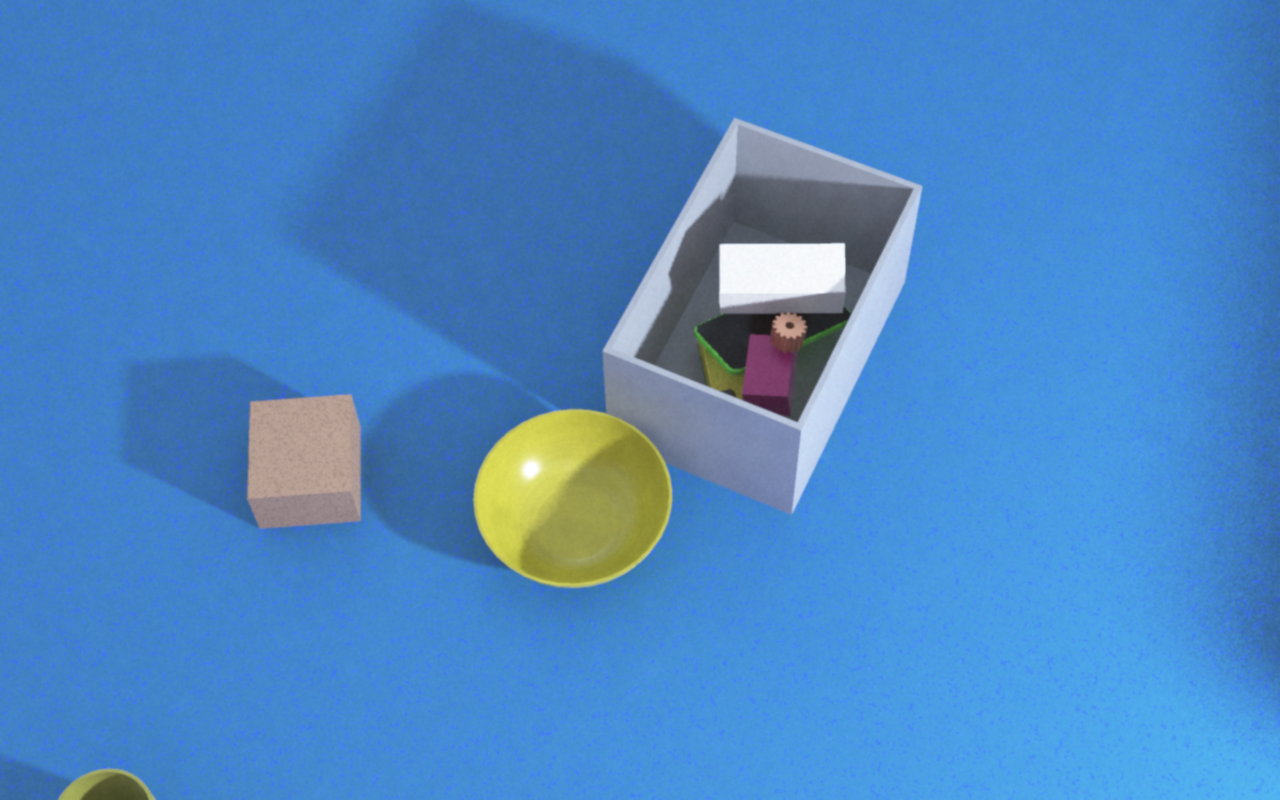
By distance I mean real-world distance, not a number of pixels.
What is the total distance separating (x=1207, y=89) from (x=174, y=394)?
46.06 inches

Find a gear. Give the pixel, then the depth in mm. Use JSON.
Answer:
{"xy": [788, 333], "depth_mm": 1851}

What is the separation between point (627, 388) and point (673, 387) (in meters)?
0.06

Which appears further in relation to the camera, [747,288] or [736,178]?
[736,178]

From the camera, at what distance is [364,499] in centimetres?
191.7

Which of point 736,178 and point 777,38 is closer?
point 736,178

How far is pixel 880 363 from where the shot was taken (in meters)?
1.99

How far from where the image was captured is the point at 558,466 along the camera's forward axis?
1917 millimetres

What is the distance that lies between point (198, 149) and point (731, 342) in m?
0.65

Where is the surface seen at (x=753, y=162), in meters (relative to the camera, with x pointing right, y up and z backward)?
(0.115, 0.241, -1.969)

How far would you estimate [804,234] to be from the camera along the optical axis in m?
2.03

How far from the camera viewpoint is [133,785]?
5.563ft

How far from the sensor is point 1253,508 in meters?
1.90

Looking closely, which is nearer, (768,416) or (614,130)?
(768,416)

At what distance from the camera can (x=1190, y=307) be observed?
6.604 feet

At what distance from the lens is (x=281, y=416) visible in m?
1.89

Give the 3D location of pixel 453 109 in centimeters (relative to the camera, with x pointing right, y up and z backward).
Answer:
(-20.8, 32.3, -215.9)

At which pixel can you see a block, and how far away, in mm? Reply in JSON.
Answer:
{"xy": [769, 376], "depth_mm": 1861}

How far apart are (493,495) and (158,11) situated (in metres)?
0.77
